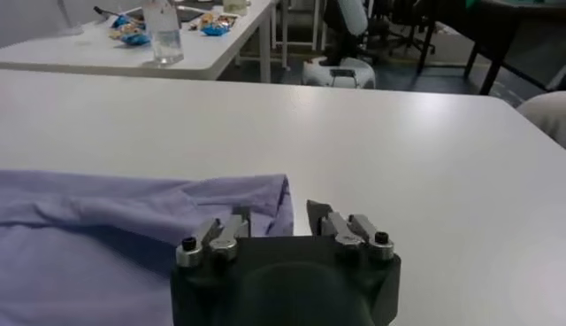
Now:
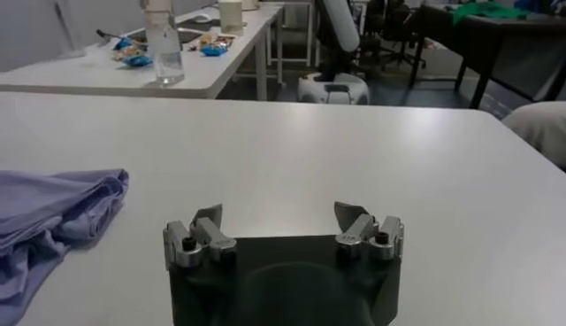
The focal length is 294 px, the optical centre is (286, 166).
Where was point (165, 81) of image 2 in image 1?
[163, 60]
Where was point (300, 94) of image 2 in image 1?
[304, 78]
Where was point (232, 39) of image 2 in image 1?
[234, 19]
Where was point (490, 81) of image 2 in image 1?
[501, 69]
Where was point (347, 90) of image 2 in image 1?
[353, 75]
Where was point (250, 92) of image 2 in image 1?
[254, 76]
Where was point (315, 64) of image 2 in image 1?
[321, 48]
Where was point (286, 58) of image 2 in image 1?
[292, 41]
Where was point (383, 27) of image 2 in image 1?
[392, 10]
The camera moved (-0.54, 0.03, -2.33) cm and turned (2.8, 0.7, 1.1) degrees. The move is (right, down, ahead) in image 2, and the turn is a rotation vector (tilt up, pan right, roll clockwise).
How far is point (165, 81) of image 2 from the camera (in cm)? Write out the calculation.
Same point in image 1: (163, 60)
Lens distortion: small
Corrected for the turn = (163, 60) rotated by (-2.8, -0.7, -1.1) degrees = (159, 78)
Parallax in x = 159 - 165 = -6 px, too small to triangulate
Depth by eye ≈ 70.3 cm
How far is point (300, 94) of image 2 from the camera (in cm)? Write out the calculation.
Same point in image 1: (304, 78)
Lens distortion: small
Corrected for the turn = (304, 78) rotated by (-2.8, -0.7, -1.1) degrees = (299, 93)
Parallax in x = 299 - 300 = -1 px, too small to triangulate
Depth by eye ≈ 227.5 cm
